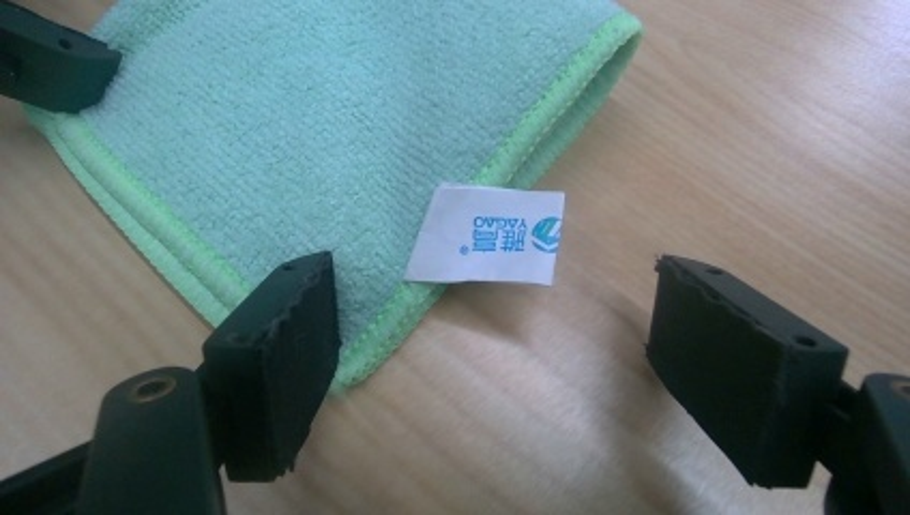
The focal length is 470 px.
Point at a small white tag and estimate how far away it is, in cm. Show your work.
Position in the image: (488, 239)
Opposite edges: (420, 231), (559, 241)
Span in the image = sqrt((559 - 420)^2 + (241 - 231)^2) = 139 px
Physical span ≈ 2.7 cm
Distance from the camera = focal length * physical span / span in the image = 470 * 2.7 / 139 = 9.1 cm
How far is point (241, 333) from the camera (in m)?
0.065
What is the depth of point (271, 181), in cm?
10.3
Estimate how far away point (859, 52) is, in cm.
14.6
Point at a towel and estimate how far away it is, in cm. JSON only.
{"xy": [288, 116], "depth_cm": 11.1}
